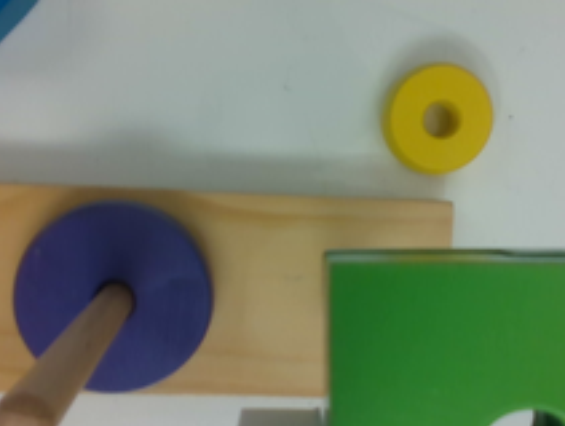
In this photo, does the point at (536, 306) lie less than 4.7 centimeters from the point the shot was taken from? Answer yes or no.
No.

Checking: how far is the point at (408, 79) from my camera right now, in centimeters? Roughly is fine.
Somewhere near 35 centimeters.

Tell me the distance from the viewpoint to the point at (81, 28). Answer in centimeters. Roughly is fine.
35 centimeters from the camera.

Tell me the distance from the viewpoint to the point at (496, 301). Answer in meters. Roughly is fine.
I'd estimate 0.11 meters.

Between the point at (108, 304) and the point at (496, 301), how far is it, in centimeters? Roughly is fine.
It's about 20 centimeters.

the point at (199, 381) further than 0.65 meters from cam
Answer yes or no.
No.

